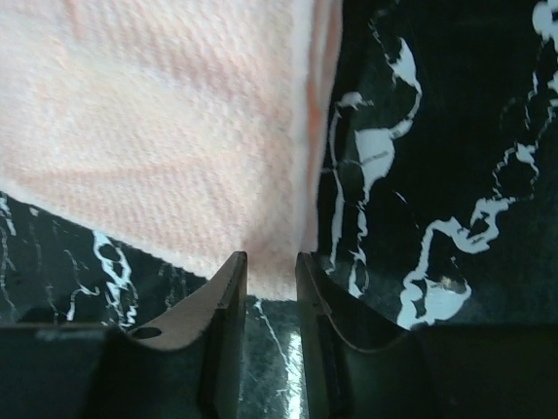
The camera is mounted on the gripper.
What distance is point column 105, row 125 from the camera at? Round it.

The camera is 17 centimeters from point column 105, row 125.

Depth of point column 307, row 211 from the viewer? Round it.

15 centimeters.

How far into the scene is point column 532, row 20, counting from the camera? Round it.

Approximately 11 centimeters.

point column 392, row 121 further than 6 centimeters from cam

Yes

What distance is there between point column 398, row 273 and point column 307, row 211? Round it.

roughly 4 centimeters

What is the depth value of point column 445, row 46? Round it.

Roughly 12 centimeters from the viewpoint.

